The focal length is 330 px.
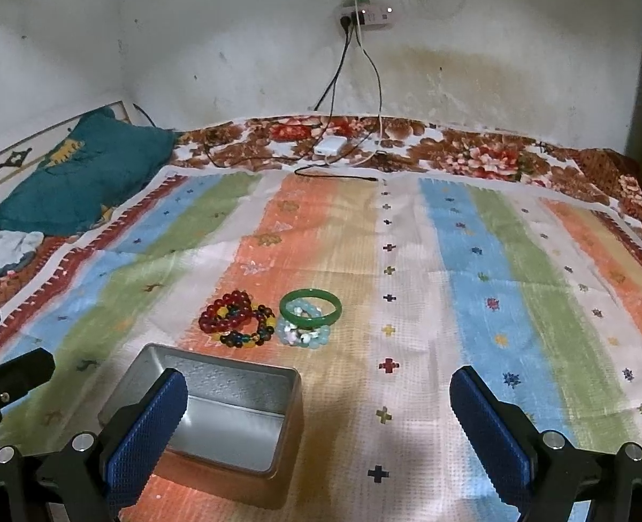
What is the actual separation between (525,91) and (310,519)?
1267mm

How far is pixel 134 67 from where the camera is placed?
1033 mm

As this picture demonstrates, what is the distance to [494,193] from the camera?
28.11 inches

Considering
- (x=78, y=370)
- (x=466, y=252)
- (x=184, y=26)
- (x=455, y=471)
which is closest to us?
(x=455, y=471)

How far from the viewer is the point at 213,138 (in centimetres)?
104.0

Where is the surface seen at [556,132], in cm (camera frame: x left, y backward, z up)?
(-85.5, -91.4, 48.9)

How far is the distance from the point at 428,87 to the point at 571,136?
1.898ft

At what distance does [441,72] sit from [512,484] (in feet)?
3.79

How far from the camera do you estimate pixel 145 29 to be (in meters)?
0.94

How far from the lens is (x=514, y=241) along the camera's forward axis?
51.8cm

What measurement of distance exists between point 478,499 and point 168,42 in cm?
148.6

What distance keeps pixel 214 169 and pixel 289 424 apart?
81.8cm

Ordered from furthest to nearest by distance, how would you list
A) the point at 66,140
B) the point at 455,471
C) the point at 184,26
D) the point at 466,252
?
1. the point at 184,26
2. the point at 66,140
3. the point at 466,252
4. the point at 455,471

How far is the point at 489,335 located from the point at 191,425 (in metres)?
0.33

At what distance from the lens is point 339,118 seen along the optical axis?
105.7 centimetres

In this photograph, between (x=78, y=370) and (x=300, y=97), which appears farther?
(x=300, y=97)

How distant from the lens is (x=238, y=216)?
61.9 centimetres

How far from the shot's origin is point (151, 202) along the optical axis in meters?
0.72

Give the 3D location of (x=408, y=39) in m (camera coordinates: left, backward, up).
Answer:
(-0.281, -0.876, 0.730)

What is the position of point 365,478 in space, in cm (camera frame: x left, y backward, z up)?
(-3.5, -21.2, -16.7)

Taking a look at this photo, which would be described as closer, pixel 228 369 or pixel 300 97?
pixel 228 369

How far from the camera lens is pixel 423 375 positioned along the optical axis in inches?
11.80

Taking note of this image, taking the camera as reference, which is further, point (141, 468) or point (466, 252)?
point (466, 252)
